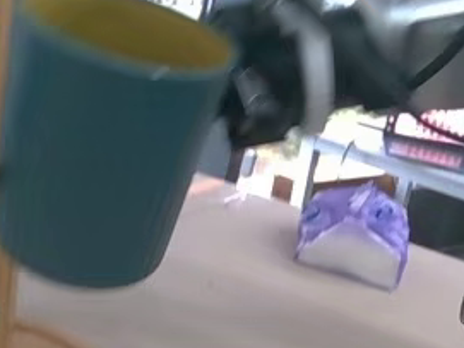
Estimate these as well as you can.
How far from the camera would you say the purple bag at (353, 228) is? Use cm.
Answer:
58.4
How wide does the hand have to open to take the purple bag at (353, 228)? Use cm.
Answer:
10.4
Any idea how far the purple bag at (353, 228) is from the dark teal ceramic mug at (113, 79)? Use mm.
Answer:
417
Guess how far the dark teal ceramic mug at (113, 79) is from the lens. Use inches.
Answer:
8.1
